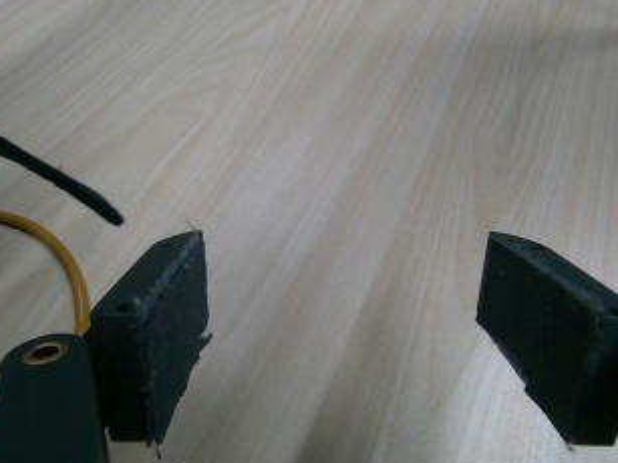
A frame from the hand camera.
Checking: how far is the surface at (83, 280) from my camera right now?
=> 18.3 cm.
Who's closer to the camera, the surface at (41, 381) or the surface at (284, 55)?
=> The surface at (41, 381).
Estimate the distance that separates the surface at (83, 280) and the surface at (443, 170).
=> 17.4 cm.
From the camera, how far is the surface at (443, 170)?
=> 21.9 cm.
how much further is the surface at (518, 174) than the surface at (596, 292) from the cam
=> 14.3 cm.
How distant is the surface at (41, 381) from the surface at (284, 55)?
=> 25.6 cm.
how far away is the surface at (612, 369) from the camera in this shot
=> 6.9 cm.
